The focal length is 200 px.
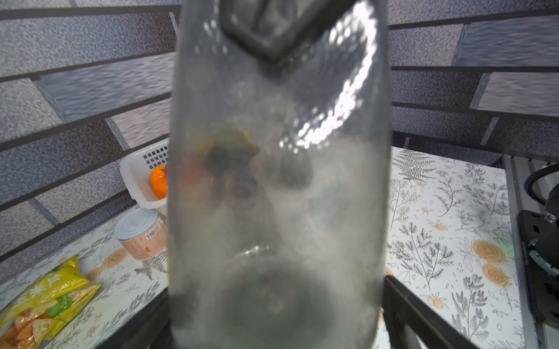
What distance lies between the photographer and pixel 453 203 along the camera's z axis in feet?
1.296

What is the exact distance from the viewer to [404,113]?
59.2cm

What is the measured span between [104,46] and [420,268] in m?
0.729

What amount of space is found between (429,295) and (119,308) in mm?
467

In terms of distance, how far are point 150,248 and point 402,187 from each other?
535 mm

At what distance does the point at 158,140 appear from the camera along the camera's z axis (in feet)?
1.822

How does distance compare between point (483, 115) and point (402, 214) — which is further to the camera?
point (483, 115)

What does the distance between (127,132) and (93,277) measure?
311mm

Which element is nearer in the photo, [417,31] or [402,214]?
[402,214]

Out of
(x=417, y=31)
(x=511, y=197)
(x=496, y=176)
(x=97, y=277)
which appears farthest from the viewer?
(x=417, y=31)

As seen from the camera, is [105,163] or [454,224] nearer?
[454,224]

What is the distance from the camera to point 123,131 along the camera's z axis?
487 millimetres

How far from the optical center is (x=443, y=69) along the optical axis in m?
0.491

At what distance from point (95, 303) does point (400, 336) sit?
0.447 m

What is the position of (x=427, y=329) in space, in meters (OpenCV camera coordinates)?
(0.046, 0.046, 0.062)

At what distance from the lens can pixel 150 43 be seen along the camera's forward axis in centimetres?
48.4

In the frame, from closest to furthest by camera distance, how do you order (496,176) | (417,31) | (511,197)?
(511,197) < (496,176) < (417,31)

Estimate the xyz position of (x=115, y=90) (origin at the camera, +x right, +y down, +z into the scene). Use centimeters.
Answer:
(-39.1, -18.3, 45.7)

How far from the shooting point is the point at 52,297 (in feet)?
0.959

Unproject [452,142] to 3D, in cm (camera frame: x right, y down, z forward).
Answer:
(47.9, -8.1, 55.3)

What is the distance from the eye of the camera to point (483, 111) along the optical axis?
0.485 meters

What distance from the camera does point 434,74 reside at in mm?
506

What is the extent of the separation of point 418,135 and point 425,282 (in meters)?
0.454
